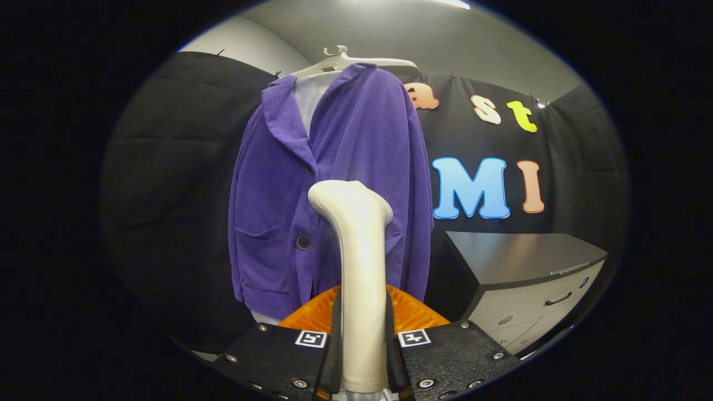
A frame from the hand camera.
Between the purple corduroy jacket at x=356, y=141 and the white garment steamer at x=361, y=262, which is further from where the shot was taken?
The purple corduroy jacket

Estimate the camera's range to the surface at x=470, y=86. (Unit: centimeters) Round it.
70cm

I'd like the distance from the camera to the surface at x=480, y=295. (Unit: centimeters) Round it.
19cm

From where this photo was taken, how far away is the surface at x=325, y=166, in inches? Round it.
10in

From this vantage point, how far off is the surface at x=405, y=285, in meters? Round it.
0.27m

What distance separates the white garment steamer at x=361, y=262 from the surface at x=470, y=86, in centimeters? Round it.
124cm

